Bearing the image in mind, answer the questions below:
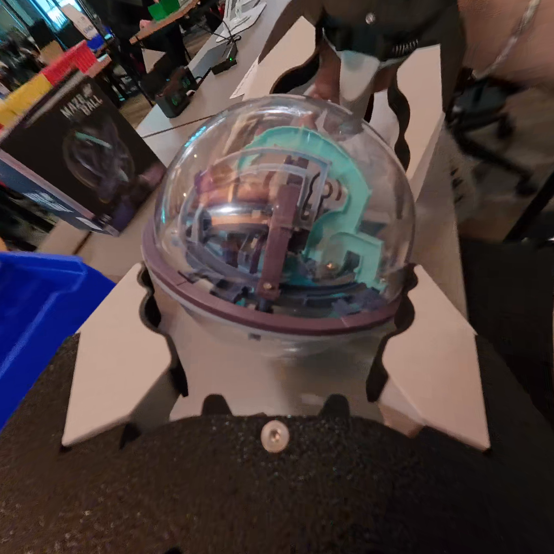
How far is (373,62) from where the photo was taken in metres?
0.166

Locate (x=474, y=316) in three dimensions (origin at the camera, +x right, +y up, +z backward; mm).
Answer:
(196, -39, -231)

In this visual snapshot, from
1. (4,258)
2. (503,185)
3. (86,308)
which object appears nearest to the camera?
(86,308)

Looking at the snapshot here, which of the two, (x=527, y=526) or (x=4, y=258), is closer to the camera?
(x=527, y=526)

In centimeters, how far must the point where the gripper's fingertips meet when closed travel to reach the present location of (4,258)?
36.7

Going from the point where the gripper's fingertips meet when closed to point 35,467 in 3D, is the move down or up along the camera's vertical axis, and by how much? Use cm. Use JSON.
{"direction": "down", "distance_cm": 5.4}

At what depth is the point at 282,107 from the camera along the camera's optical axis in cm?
10.9

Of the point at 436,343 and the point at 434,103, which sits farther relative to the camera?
the point at 434,103

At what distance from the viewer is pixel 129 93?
14.012 feet

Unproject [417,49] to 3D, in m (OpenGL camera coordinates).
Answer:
(0.087, 0.141, -0.144)

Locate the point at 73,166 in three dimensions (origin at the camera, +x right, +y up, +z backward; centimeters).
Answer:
(-29.9, 16.3, -34.2)

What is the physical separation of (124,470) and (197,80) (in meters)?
0.947

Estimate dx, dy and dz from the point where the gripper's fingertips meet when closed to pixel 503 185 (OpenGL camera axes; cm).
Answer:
(94.5, 36.7, -81.7)

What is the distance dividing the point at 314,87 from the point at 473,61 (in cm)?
14.2

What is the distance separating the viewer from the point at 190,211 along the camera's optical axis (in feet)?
0.320

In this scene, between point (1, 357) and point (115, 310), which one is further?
point (1, 357)

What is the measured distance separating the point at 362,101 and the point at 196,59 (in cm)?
100.7

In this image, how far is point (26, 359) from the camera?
0.584ft

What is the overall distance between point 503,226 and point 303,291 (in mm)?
1199

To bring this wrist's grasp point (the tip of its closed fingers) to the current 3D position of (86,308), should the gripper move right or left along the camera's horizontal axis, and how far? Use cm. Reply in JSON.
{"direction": "left", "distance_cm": 17.5}

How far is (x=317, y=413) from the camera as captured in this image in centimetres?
17.3

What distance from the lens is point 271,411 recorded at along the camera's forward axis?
0.185 meters

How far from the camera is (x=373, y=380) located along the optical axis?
7.3cm

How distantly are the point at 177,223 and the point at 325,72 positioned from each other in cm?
18.6

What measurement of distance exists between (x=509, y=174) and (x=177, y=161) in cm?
139.9

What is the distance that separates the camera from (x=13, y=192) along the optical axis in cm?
165.5

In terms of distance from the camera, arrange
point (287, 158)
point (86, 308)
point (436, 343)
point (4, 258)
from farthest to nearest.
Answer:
1. point (4, 258)
2. point (86, 308)
3. point (287, 158)
4. point (436, 343)
